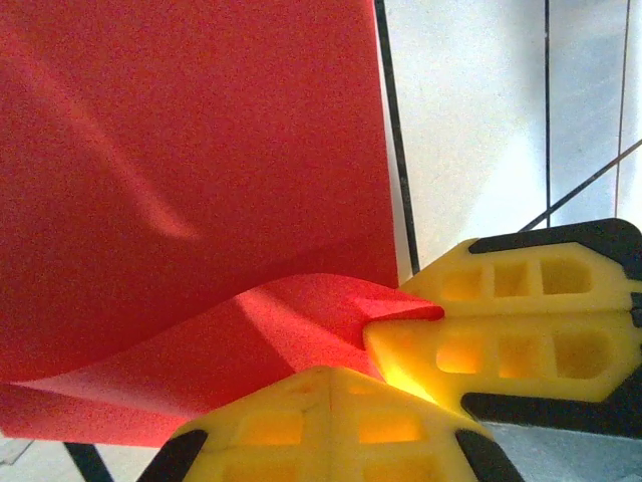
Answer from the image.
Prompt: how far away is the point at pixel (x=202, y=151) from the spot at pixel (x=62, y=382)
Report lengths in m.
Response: 0.049 m

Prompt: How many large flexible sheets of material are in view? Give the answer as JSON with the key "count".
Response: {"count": 1}

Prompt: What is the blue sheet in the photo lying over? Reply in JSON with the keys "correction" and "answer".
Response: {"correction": "The sheet is red, not blue.", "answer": "a pale surface with dark lines"}

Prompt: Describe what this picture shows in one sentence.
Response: Yellow and black gripper parts are pinching the folded edge of a flat red sheet over a pale surface marked with dark lines.

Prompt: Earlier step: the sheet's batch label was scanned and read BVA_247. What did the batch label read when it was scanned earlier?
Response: The batch label read BVA_247.

